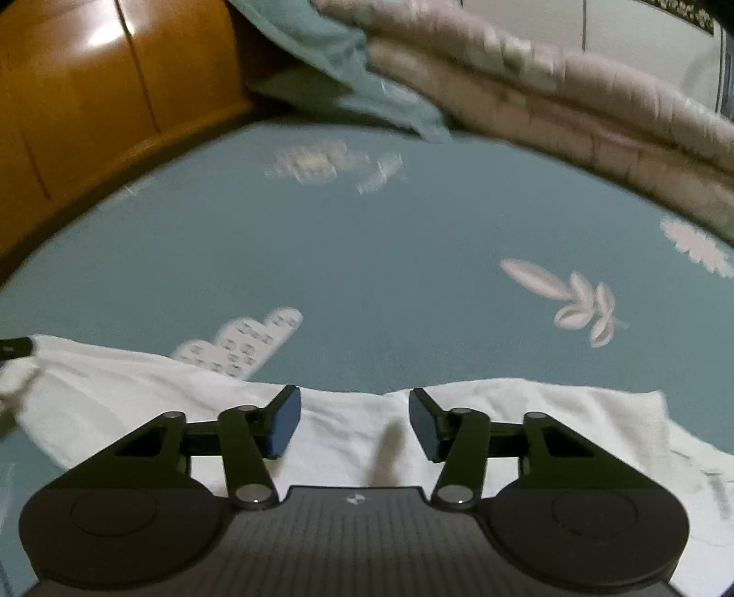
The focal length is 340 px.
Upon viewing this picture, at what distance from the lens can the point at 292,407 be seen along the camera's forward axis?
0.12 meters

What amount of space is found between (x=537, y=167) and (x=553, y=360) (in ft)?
1.20

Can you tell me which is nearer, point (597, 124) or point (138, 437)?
point (138, 437)

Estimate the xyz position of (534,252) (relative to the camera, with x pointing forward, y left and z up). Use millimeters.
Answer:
(294, -170, 62)

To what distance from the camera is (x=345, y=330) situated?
0.25 metres

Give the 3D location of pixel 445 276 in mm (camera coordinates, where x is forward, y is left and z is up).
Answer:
(279, -73, 34)

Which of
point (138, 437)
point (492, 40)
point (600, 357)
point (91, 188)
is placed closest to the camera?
point (138, 437)

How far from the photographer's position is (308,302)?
272mm

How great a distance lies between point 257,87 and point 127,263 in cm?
53.6

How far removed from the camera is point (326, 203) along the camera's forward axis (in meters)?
0.38

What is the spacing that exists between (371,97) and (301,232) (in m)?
0.39

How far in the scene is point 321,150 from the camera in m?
0.51

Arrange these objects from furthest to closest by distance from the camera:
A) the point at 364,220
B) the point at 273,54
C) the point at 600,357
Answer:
the point at 273,54
the point at 364,220
the point at 600,357

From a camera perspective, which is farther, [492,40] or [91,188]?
[91,188]

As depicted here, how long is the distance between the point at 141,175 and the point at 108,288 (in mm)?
361

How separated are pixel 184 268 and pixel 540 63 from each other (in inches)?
23.32

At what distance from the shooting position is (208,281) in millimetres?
305

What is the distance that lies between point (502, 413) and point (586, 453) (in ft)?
0.39

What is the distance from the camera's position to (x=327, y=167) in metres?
0.46

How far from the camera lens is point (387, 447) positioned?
0.17m

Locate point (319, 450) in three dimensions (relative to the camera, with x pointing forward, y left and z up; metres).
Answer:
(0.179, 0.022, -0.074)

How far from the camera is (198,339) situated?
0.26 metres

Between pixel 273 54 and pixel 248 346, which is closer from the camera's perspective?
pixel 248 346
